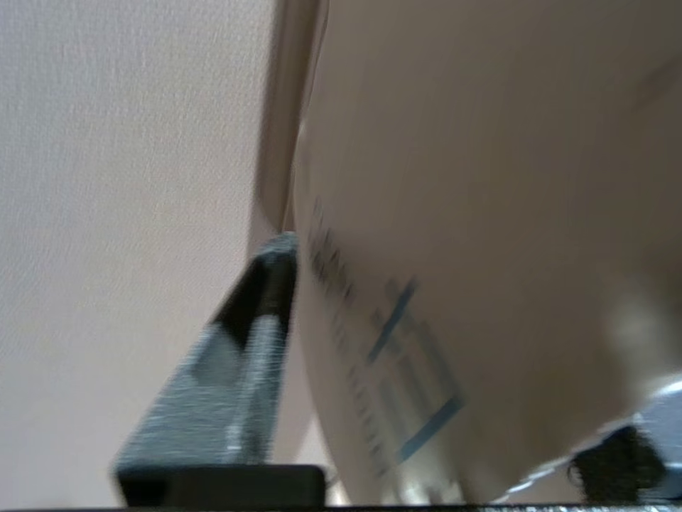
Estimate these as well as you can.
How far into the scene is the surface at (266,50), counting from the camera?
13.3 cm.

how much behind the surface at (213,259) is the surface at (10,458)
9.3 cm.

Using depth, how far is the surface at (266,50) from the surface at (213,259)?
9.5 cm.

What's the distance from my viewpoint to the surface at (116,126)?
14.6 cm.

Check which of the surface at (290,192) and the surface at (32,396) is farther from the camera.
The surface at (32,396).

What's the range from the camera to the surface at (135,35)?
12.7 cm.

How far is the surface at (290,192) located from the surface at (116,126)?
6.0 cm.

